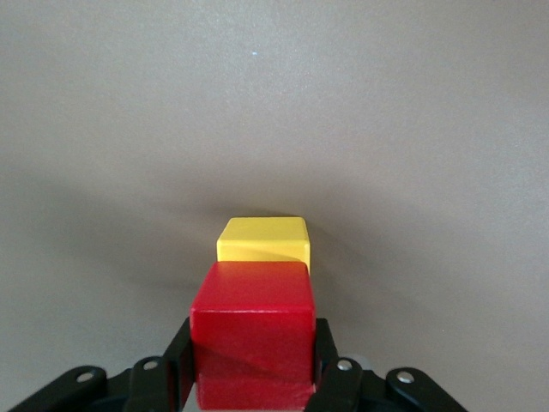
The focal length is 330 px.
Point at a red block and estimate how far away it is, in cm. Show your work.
Location: (252, 309)
Edge pixels: (191, 335), (314, 335)
Size in pixels = 314 - 191 = 123 px
Actual size: about 4.9 cm
Depth = focal length * actual size / size in pixels = 330 * 4.9 / 123 = 13.1 cm
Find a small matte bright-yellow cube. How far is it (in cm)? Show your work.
Location: (250, 239)
Edge pixels: (217, 243), (309, 243)
Size in pixels = 309 - 217 = 92 px
Actual size: about 4.9 cm
Depth = focal length * actual size / size in pixels = 330 * 4.9 / 92 = 17.6 cm
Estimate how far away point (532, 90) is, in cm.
20.1
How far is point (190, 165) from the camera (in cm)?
21.5
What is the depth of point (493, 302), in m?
0.23
